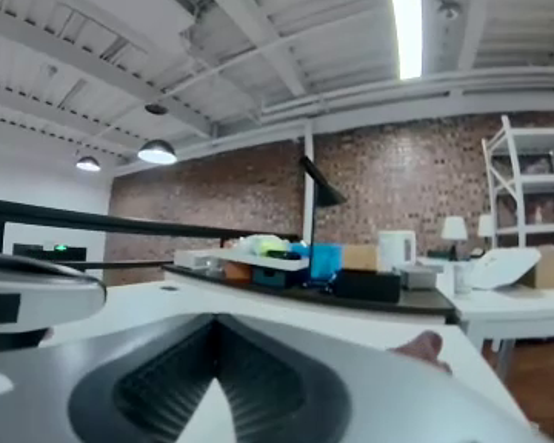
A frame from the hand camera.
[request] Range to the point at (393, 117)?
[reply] 2.77 metres
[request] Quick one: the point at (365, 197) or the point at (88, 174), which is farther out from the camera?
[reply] The point at (88, 174)
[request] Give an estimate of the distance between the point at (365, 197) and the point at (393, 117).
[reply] 1.09 metres
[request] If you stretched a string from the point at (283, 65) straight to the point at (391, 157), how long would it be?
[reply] 1.67 metres
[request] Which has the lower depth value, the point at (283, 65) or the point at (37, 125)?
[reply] The point at (283, 65)
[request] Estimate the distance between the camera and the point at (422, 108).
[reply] 2.61 metres
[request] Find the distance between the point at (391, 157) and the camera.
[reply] 2.78 metres
